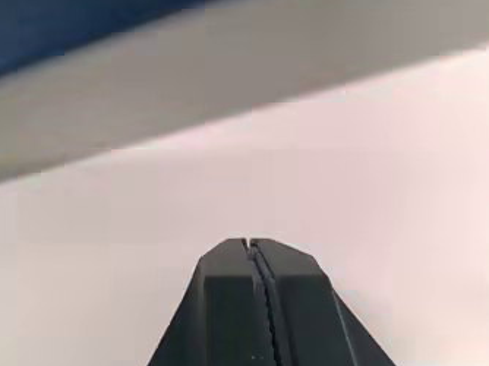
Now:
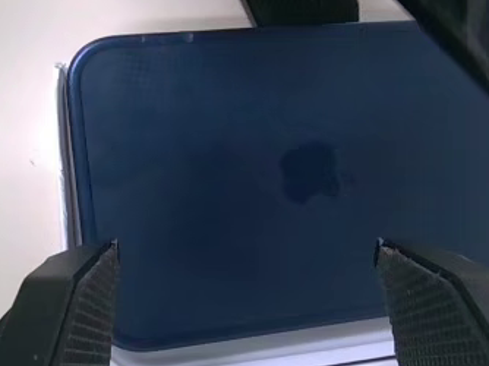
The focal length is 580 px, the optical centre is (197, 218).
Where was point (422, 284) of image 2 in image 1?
on the gripper
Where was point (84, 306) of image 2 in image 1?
on the gripper
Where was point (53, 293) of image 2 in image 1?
on the gripper
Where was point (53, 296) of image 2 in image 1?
on the gripper
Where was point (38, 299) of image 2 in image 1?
on the gripper
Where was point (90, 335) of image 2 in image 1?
on the gripper
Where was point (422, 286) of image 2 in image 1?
on the gripper
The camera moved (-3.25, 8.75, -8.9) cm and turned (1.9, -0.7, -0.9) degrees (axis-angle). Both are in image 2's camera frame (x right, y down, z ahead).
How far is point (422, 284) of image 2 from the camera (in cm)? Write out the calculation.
Same point in image 1: it moves with the camera, so can't triangulate
Depth ≈ 8.4 cm
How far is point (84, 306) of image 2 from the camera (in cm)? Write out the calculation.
Same point in image 1: it moves with the camera, so can't triangulate
Depth ≈ 7.7 cm
